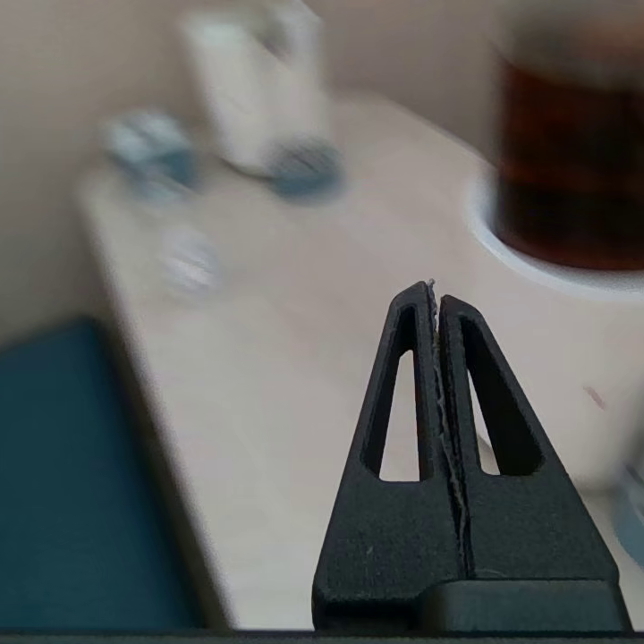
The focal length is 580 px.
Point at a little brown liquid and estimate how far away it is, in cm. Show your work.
Location: (628, 157)
Endpoints: (627, 270), (642, 48)
Apparent size = √((642 - 627)² + (270 - 48)²) = 223 px
Actual size ≈ 13.6 cm
Distance from the camera = focal length · actual size / apparent size = 580 · 13.6 / 223 = 35.4 cm
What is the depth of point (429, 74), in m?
1.40
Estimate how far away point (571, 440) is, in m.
0.49
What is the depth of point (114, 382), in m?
1.15
